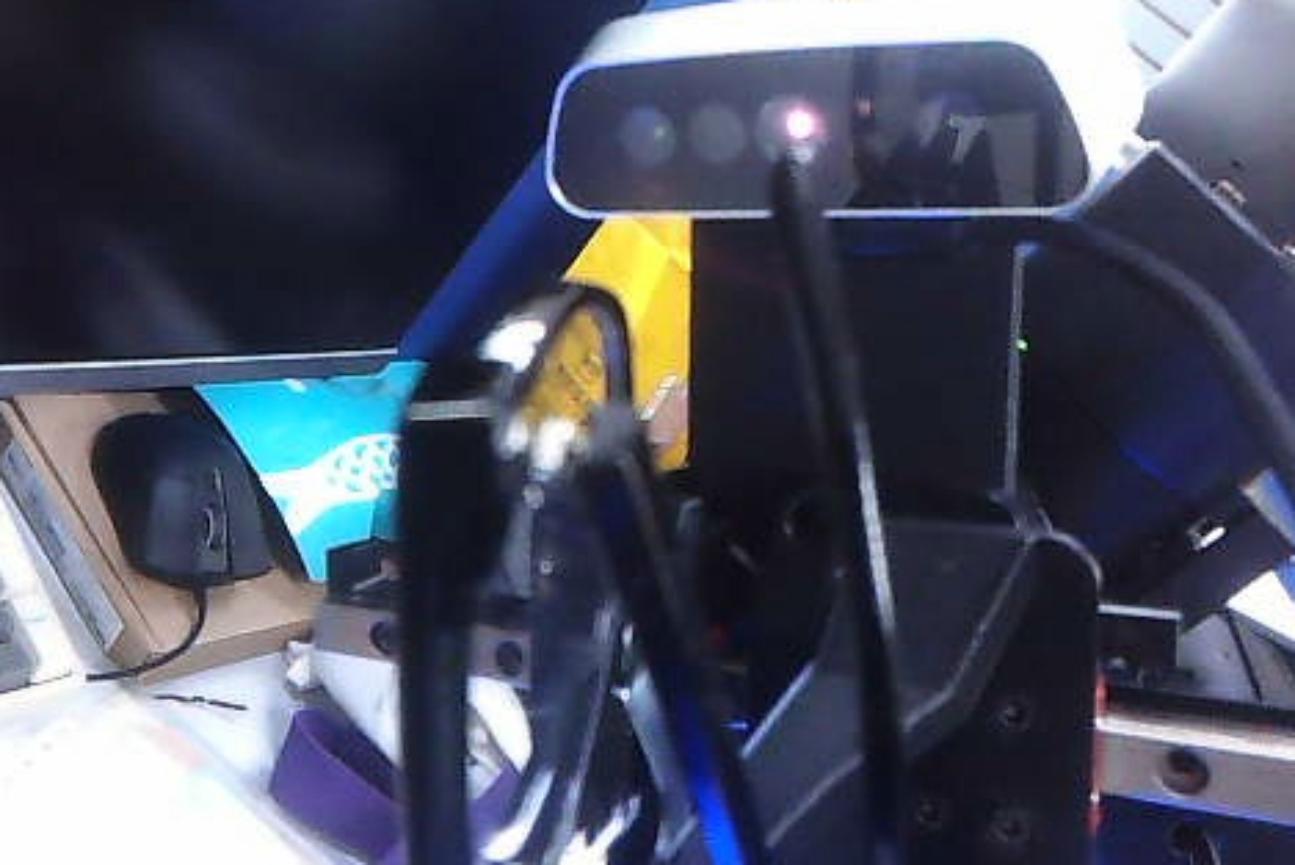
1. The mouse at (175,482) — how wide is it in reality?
about 7.2 cm
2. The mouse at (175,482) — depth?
about 63.0 cm
